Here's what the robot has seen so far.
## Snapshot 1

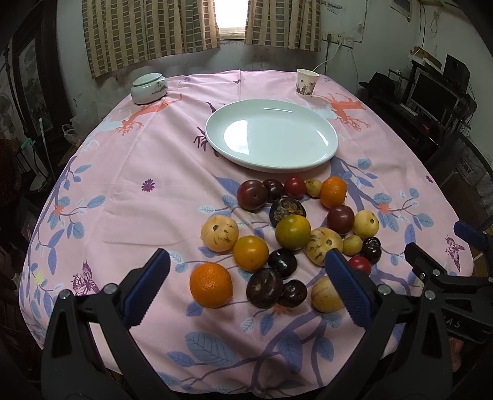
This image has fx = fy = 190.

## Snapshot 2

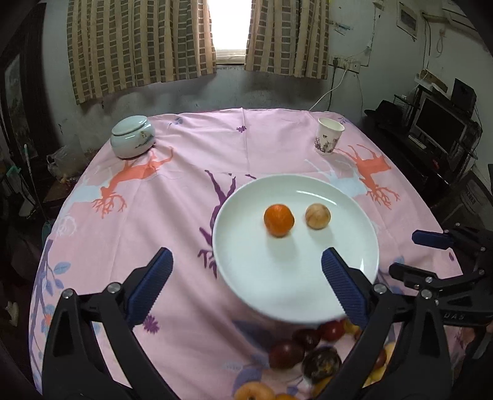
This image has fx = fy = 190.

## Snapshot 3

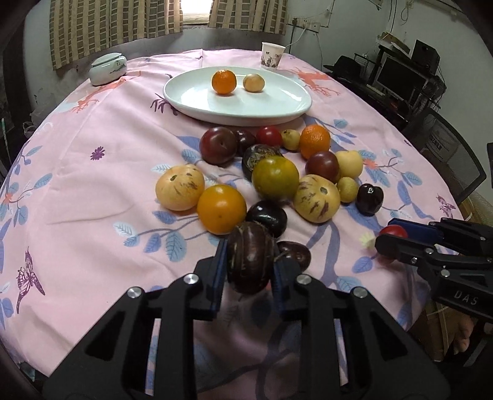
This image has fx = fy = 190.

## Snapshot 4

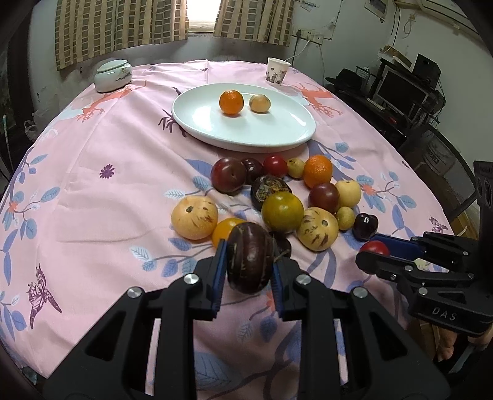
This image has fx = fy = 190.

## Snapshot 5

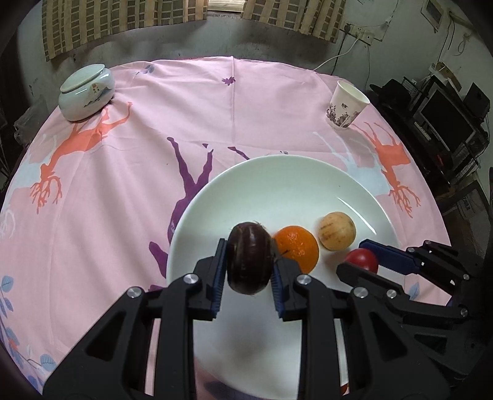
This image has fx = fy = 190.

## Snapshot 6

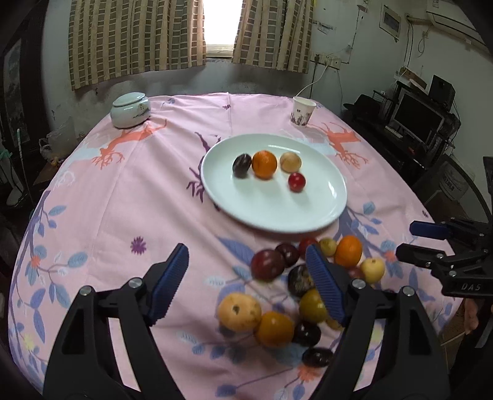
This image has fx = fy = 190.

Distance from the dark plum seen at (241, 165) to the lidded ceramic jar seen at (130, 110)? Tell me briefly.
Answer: Estimated: 39.6 centimeters.
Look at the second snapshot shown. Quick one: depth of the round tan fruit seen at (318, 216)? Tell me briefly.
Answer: Around 27.9 centimeters.
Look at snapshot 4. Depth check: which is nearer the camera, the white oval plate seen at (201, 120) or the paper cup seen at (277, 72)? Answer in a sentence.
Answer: The white oval plate sits closer.
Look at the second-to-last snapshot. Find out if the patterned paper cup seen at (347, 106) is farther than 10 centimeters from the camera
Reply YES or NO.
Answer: YES
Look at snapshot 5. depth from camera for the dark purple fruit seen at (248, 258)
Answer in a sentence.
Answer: I'd estimate 9.3 centimeters.
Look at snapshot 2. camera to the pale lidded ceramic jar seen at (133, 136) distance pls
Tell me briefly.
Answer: About 40.4 centimeters.
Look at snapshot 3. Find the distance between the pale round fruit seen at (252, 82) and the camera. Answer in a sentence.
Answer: It's about 31.0 centimeters away.
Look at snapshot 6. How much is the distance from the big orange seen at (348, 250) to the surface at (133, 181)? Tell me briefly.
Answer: 36.6 centimeters or so.
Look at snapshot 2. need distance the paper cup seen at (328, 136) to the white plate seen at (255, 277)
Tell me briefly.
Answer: Close to 36.3 centimeters.
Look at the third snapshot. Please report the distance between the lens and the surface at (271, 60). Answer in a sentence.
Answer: Its depth is about 45.7 centimeters.
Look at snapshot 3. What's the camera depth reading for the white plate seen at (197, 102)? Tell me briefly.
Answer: 28.0 centimeters from the camera.
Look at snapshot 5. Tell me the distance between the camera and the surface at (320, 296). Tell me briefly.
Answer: Depth: 6.5 centimeters.
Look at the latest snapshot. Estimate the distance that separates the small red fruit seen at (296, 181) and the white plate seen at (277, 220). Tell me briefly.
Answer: Straight line: 7.8 centimeters.
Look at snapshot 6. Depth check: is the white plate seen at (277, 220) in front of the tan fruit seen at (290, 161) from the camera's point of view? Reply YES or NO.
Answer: YES
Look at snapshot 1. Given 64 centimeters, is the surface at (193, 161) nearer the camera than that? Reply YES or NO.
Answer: YES
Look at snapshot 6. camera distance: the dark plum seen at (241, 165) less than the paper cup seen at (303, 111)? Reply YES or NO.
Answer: YES
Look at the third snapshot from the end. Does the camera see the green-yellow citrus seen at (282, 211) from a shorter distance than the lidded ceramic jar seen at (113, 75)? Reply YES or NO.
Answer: YES
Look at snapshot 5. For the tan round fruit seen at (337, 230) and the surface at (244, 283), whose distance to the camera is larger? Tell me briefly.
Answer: The tan round fruit seen at (337, 230), by depth.
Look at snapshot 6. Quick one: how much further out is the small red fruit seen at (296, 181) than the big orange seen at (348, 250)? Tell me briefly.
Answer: 9.5 centimeters, approximately.
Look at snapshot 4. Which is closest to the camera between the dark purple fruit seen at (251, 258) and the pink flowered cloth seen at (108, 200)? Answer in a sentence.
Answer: The dark purple fruit is the nearer one.
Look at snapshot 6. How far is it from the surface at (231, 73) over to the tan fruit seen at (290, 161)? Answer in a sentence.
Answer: I get 97.4 centimeters.
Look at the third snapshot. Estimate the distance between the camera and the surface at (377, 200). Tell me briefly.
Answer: Around 16.5 centimeters.
